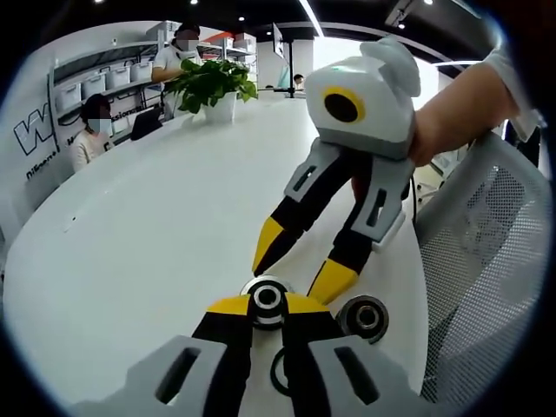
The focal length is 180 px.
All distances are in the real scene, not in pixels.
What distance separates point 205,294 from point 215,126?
2.127 feet

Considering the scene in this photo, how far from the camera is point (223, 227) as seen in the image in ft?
0.683

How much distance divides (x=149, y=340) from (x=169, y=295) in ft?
0.166

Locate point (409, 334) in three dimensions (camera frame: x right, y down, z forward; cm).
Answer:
(11.6, 10.6, 10.0)

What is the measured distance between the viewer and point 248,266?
16.7 centimetres

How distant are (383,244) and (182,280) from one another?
0.171 meters

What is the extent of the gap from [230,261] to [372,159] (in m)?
0.154

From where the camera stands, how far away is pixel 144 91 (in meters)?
1.688

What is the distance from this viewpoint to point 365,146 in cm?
11.6

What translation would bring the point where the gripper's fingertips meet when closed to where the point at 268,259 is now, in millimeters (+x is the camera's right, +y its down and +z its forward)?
(-10, -20, 31)

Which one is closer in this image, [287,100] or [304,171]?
[304,171]

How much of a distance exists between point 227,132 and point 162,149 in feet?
0.695

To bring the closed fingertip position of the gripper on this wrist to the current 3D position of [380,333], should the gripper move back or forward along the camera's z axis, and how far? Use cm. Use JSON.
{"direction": "back", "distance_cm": 1.9}

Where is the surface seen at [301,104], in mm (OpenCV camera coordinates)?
(177, -733, 1093)

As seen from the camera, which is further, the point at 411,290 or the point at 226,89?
the point at 226,89

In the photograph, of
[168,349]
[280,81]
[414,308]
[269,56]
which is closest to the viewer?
[168,349]

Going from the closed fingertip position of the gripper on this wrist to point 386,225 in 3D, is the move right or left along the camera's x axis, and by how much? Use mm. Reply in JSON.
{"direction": "right", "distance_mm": 65}

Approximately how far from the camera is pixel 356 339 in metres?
0.054

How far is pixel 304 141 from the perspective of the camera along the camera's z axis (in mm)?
442

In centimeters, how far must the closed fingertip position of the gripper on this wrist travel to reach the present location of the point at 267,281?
2.2

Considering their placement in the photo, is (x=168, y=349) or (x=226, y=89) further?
(x=226, y=89)

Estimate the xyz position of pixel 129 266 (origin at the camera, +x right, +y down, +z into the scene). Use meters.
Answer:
(-0.169, 0.062, 0.157)

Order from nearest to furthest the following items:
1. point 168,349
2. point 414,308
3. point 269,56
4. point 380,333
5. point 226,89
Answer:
point 168,349 → point 380,333 → point 414,308 → point 226,89 → point 269,56

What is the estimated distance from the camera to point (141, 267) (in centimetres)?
15.8

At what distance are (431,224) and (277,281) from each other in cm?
22.1

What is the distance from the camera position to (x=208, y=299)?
13.9 cm

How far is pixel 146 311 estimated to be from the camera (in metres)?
0.121
